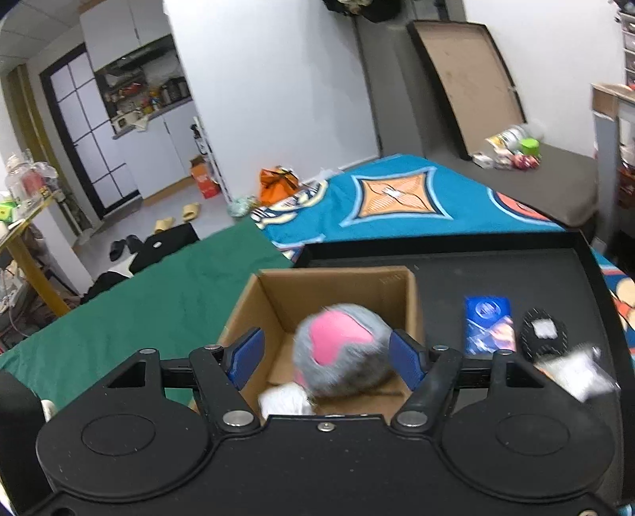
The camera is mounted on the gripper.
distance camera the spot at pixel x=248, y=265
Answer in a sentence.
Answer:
It's 473 mm away.
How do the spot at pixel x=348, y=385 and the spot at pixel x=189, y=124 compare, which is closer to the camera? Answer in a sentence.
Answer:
The spot at pixel x=348, y=385 is in front.
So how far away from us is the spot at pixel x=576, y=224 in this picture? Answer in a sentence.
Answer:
It's about 374 mm away.
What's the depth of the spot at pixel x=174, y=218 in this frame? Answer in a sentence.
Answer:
The camera is 1844 mm from the spot at pixel x=174, y=218.
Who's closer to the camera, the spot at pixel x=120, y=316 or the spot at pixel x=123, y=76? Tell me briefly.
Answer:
The spot at pixel x=120, y=316, I think.
